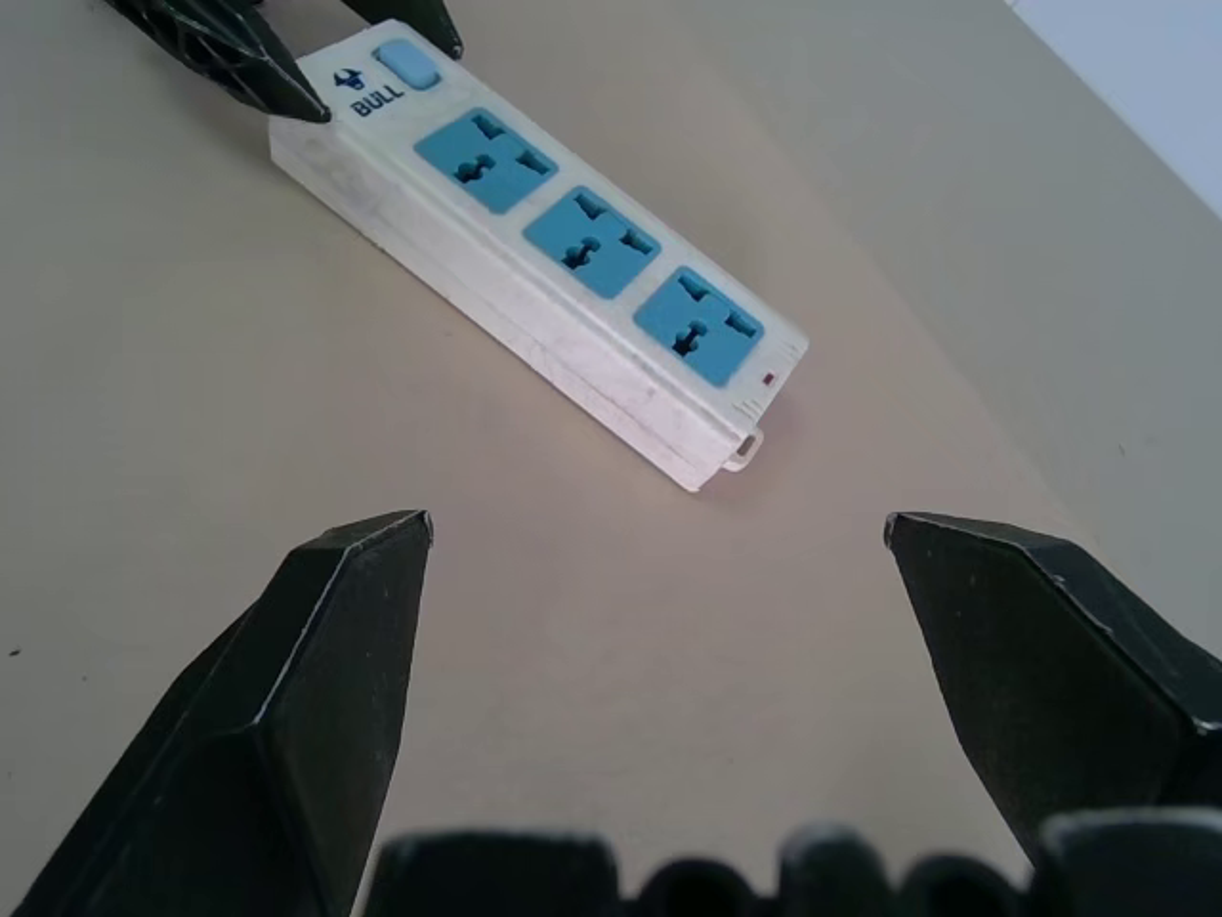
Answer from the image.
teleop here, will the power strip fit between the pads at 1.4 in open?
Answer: no
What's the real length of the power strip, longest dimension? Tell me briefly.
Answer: Around 6.9 in long.
